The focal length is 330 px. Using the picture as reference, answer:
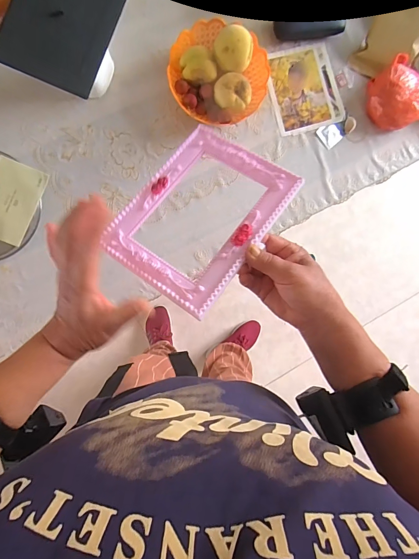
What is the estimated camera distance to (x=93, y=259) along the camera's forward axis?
0.305 meters

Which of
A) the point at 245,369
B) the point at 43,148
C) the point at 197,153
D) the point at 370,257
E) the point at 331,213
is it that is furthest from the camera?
the point at 370,257

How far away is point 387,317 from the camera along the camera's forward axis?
1358 millimetres

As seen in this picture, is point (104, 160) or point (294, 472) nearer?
point (294, 472)

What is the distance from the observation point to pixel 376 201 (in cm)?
137.7

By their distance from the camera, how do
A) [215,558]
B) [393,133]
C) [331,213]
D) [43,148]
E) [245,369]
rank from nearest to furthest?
[215,558], [43,148], [393,133], [245,369], [331,213]

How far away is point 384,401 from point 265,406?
113 millimetres

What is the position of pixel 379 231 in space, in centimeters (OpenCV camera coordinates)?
(72.0, -20.5, 139.6)

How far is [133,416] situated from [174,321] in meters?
0.998

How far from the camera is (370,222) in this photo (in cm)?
138.8

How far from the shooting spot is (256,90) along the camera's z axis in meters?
0.692

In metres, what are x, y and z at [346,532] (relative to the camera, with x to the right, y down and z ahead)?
(0.067, 0.125, 0.162)

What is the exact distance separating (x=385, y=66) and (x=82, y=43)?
0.658 m

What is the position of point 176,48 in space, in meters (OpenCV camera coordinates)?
(-0.066, -0.460, 0.658)

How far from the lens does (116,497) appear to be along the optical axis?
170mm

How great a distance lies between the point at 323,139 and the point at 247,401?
646mm

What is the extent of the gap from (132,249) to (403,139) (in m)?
0.739

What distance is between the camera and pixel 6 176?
2.036ft

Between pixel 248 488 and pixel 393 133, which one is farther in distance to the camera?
pixel 393 133

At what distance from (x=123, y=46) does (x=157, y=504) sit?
807 millimetres

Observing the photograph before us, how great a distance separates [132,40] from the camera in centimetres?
68.6

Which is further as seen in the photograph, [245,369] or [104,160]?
[245,369]

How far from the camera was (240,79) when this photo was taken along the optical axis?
2.146 feet
